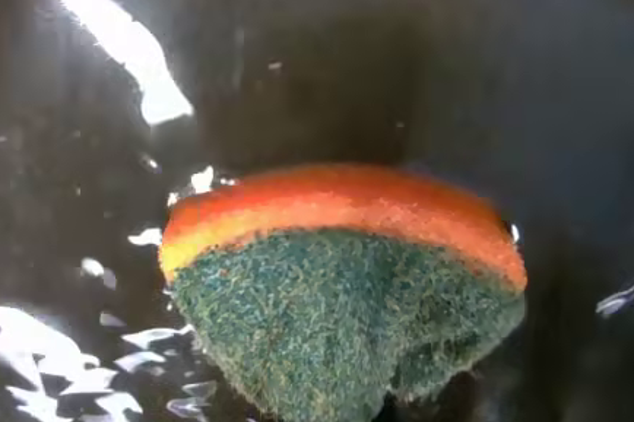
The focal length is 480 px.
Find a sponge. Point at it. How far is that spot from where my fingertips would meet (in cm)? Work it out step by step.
Where the fingertips would meet: pixel (335, 395), depth ≈ 9.5 cm
Sponge: pixel (342, 265), depth ≈ 7.2 cm
Forward = object depth - fingertip depth = 7.2 - 9.5 = -2.3 cm
Right of the fingertips ≈ 0.1 cm
Down from the fingertips ≈ -2.8 cm
Total distance = sqrt(forward^2 + right^2 + down^2) = sqrt((-2.3)^2 + 0.1^2 + (-2.8)^2) = 3.6 cm
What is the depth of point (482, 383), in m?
0.098
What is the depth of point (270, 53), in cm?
8.2
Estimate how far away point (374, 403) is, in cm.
7.2
